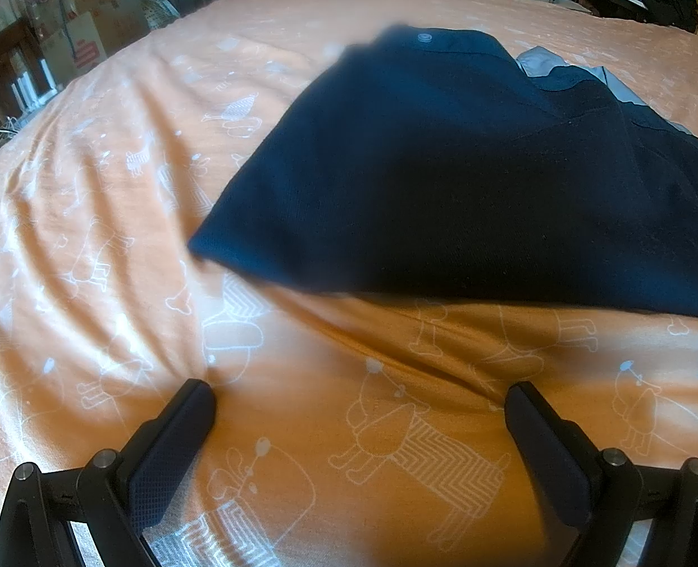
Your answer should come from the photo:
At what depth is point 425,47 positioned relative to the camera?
220 mm

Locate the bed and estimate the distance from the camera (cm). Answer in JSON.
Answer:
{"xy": [82, 226], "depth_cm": 14.6}

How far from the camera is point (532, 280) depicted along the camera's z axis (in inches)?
4.39

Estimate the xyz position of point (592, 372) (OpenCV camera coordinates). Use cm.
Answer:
(8.5, 3.1, 9.7)

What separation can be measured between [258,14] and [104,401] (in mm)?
707

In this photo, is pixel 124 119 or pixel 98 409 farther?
pixel 124 119

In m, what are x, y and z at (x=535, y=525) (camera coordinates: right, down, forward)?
(0.054, 0.072, 0.072)

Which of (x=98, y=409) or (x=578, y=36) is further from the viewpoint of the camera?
(x=578, y=36)

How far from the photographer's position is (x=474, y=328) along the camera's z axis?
0.109 m

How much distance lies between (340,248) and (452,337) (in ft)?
0.163

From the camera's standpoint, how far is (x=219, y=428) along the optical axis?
9.6 cm

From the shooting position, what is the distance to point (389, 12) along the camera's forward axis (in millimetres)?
449

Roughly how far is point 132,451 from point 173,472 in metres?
0.014

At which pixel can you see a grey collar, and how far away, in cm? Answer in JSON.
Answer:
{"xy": [543, 63], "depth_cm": 26.4}

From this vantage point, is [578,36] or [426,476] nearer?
[426,476]

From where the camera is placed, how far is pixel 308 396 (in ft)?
0.333

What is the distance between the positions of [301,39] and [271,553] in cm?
45.9

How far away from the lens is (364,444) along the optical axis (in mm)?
93

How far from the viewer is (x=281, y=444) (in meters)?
0.093

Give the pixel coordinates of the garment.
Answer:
[476,182]
